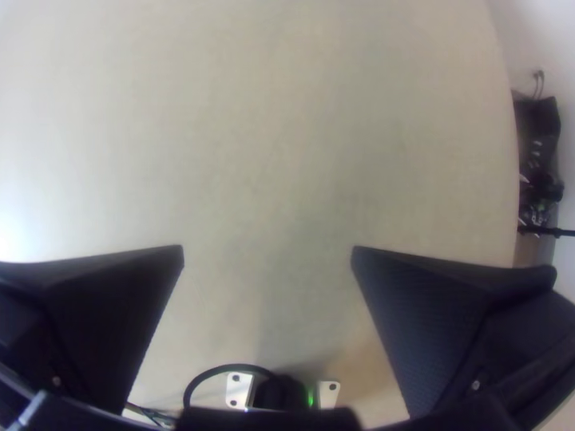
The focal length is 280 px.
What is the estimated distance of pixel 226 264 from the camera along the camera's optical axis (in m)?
0.244

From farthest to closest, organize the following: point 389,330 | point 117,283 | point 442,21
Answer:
point 442,21 > point 389,330 > point 117,283

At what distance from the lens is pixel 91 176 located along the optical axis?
24.2cm

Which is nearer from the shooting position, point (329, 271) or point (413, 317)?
point (413, 317)

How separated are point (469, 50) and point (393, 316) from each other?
0.329m

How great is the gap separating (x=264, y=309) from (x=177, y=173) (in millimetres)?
151

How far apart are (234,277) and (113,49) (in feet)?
0.980

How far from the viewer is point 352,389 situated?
250 millimetres

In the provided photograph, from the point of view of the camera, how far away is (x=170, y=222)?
24.3 centimetres

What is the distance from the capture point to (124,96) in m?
0.237

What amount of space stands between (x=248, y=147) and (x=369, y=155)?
0.110 meters

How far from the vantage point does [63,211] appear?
244 millimetres

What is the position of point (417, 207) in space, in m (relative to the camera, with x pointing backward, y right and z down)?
(-0.240, 0.123, -0.005)

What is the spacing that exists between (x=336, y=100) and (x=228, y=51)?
120 mm

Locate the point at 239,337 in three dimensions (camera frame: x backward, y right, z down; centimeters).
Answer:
(-24.7, -4.4, 12.0)

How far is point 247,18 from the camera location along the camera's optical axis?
0.233 m

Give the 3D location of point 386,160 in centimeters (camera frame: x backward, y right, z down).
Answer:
(-23.9, 9.2, -4.9)

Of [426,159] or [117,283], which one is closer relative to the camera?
[117,283]

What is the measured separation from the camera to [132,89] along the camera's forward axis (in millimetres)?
237

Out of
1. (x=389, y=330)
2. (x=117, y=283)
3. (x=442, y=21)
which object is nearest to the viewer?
(x=117, y=283)

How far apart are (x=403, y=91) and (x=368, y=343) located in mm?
253

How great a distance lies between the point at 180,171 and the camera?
9.46 inches

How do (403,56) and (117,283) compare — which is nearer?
(117,283)
